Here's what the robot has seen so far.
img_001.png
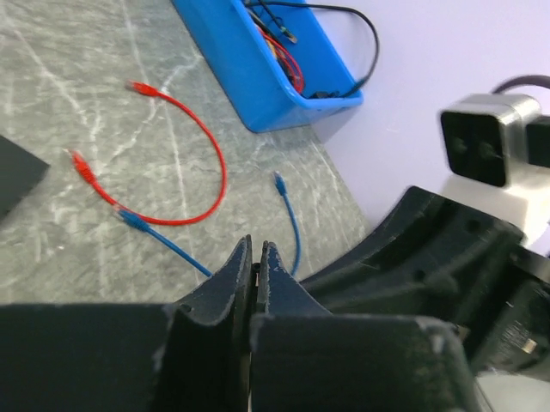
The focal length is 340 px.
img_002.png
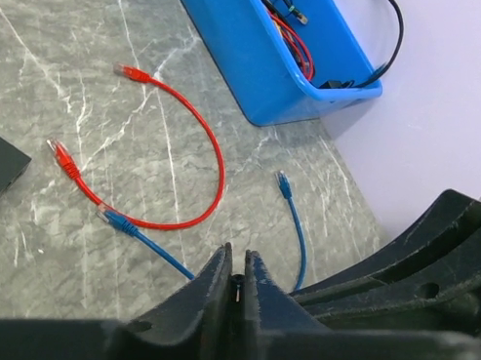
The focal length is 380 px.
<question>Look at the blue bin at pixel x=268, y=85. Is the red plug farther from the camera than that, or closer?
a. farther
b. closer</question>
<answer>b.</answer>
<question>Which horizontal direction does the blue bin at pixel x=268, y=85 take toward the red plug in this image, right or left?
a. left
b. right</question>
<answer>a.</answer>
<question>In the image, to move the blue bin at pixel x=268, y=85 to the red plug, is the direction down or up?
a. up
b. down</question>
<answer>b.</answer>
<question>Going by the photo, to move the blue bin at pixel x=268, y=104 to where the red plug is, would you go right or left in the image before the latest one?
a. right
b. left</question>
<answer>b.</answer>
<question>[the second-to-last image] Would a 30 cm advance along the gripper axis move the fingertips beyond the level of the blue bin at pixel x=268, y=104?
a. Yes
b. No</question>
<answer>b.</answer>
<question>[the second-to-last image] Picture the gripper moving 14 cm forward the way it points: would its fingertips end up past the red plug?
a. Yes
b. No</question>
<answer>b.</answer>
